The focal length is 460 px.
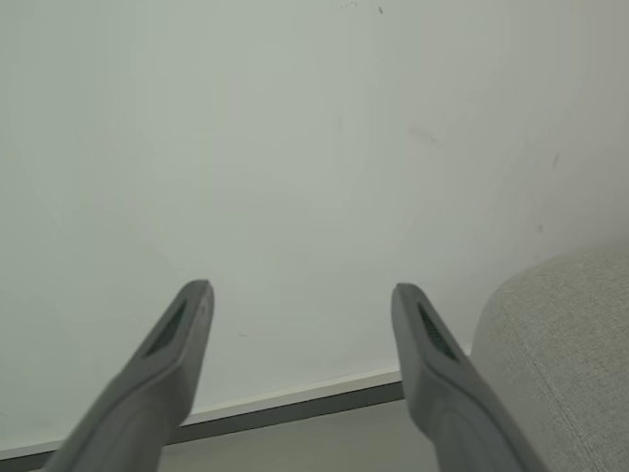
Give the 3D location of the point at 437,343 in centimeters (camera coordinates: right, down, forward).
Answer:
(2.5, 2.2, 9.2)

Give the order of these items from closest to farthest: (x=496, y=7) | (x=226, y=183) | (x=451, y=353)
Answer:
(x=451, y=353) < (x=496, y=7) < (x=226, y=183)

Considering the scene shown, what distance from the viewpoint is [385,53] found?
58.6 cm

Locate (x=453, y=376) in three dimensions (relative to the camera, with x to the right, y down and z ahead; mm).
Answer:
(24, 25, 78)

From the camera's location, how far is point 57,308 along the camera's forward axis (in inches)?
29.58

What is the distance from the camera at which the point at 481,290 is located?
69.9cm

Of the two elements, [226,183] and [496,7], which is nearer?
[496,7]

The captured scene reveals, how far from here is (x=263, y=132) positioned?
2.067ft

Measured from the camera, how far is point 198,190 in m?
0.665

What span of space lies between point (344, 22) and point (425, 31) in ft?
0.328

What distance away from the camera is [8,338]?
0.779 m

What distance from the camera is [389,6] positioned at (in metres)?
0.567

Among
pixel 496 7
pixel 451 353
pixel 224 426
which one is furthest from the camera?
pixel 224 426

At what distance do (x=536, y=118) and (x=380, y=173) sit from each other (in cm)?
21.2

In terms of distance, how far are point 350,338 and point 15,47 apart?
2.089 ft

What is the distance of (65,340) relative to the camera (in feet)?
2.544

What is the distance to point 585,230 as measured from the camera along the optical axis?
0.656m

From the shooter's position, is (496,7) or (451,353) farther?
(496,7)

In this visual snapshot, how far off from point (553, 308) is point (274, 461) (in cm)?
56.7

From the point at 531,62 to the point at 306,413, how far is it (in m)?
0.651

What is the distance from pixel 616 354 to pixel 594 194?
16.11 inches

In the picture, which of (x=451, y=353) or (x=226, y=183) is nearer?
(x=451, y=353)

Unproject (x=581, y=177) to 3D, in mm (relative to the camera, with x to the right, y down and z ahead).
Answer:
(365, -80, 629)
